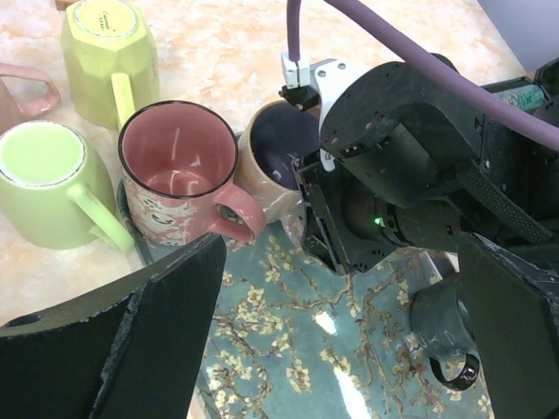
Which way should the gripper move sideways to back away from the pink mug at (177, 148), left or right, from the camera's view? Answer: Right
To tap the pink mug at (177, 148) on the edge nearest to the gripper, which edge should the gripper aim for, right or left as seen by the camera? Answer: Right
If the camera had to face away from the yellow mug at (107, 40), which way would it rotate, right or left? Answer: Right
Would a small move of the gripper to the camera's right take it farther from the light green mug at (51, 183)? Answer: Yes
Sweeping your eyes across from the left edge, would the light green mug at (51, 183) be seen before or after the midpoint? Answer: Before
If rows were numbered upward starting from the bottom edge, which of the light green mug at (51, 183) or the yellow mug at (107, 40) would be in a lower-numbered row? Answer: The light green mug
